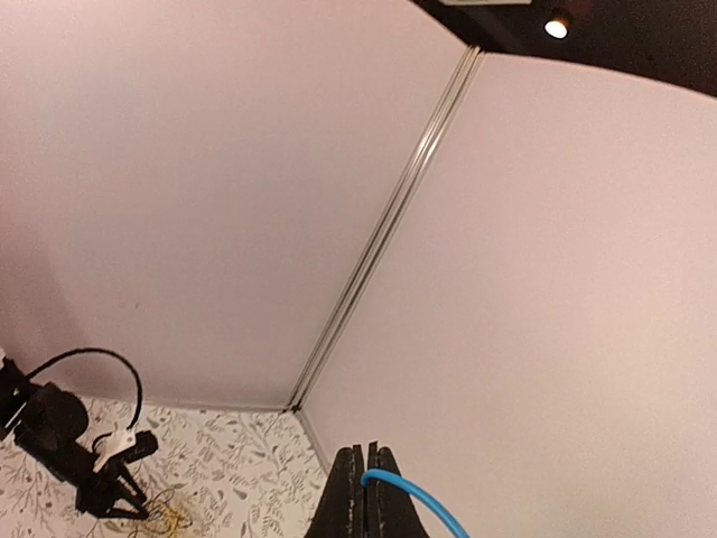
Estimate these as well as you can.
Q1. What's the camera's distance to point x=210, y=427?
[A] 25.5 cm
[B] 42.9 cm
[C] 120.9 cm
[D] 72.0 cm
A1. D

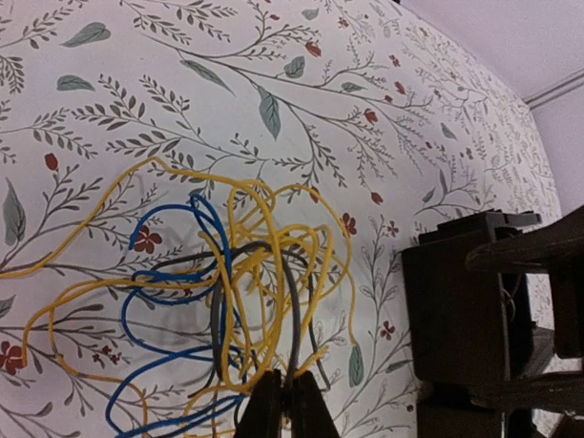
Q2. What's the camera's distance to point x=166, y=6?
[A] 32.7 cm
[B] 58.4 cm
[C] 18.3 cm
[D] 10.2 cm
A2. C

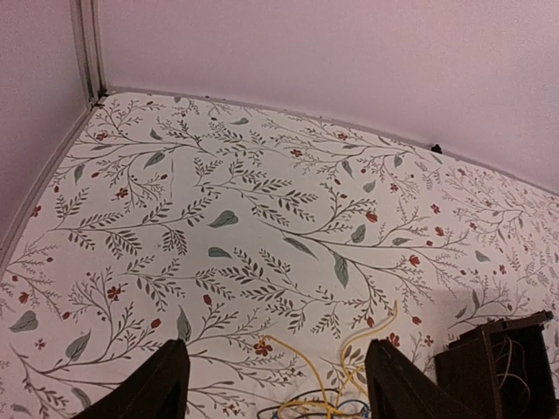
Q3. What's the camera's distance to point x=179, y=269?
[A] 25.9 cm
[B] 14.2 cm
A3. A

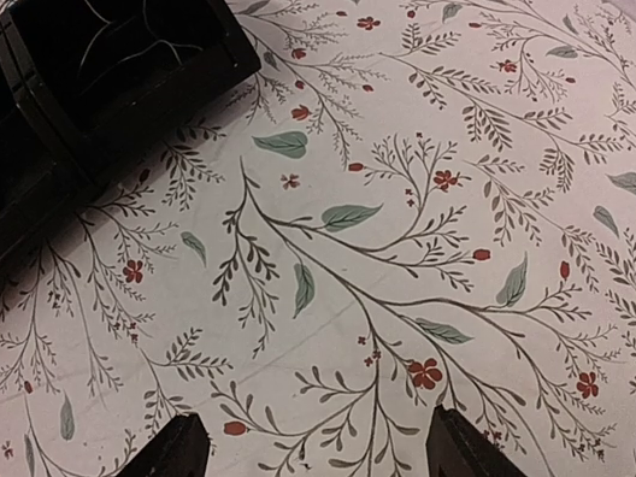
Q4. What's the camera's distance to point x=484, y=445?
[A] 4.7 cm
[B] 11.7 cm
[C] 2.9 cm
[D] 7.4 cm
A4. D

